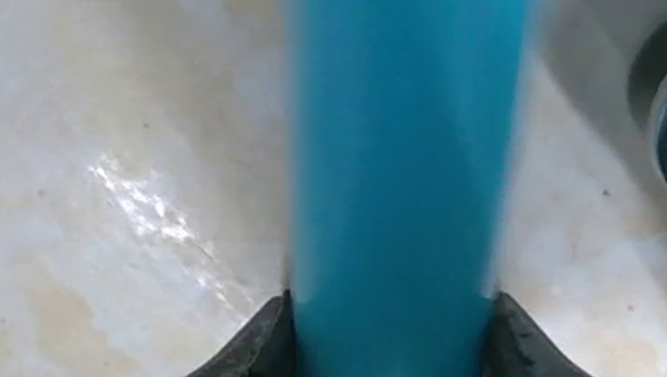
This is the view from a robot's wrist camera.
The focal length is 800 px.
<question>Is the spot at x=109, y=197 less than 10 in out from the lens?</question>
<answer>Yes</answer>
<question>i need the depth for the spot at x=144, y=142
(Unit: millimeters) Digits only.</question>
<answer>142</answer>
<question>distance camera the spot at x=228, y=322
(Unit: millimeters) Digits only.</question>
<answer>157</answer>
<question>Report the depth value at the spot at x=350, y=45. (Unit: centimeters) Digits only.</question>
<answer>10.2</answer>
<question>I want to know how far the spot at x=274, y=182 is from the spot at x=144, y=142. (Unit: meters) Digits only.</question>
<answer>0.024</answer>
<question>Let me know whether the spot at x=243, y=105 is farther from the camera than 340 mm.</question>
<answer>No</answer>
